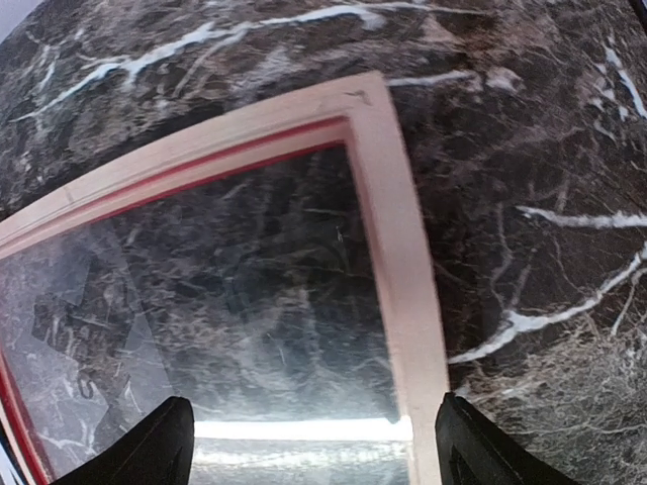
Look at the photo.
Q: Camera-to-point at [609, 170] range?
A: 11.2 centimetres
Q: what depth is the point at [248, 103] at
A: 14.6 centimetres
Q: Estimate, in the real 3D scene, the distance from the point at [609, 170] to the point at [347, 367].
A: 14.6 centimetres
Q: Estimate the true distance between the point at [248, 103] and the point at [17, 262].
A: 20.6 centimetres
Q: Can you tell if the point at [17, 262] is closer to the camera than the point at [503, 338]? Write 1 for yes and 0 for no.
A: 0
